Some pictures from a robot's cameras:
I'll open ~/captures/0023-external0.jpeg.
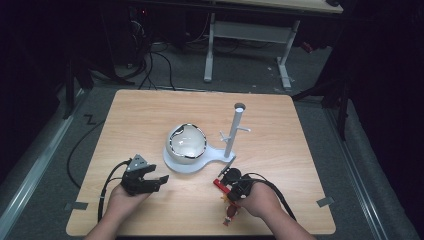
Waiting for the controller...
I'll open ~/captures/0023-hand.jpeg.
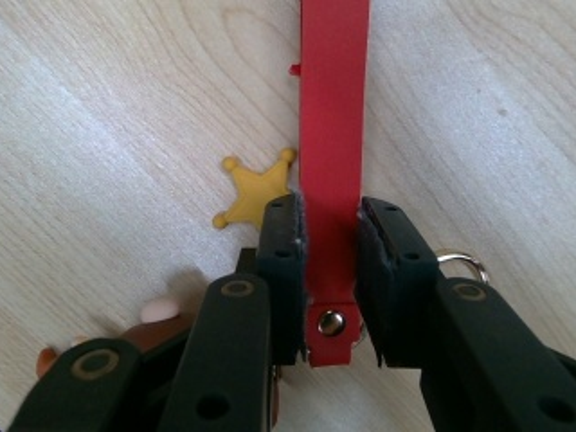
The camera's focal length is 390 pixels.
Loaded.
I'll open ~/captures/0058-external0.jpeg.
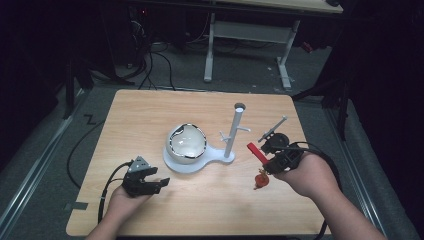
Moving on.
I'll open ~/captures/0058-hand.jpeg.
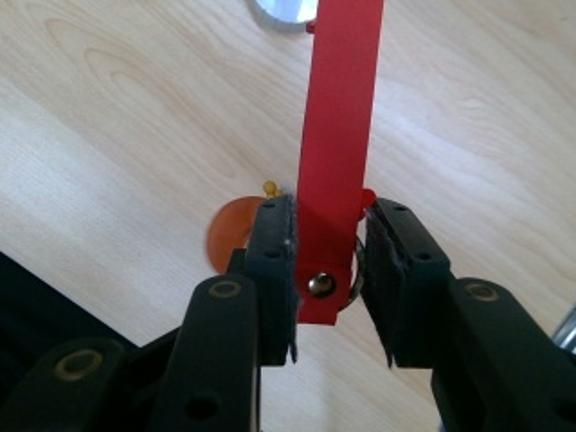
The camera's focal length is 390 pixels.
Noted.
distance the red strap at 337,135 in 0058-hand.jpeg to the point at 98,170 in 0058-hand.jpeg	0.22 metres
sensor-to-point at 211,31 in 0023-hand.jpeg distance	0.11 metres
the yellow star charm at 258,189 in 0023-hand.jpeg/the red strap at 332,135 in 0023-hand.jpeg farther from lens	the yellow star charm
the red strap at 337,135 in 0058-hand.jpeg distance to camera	0.09 metres
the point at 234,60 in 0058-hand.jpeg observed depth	0.27 metres
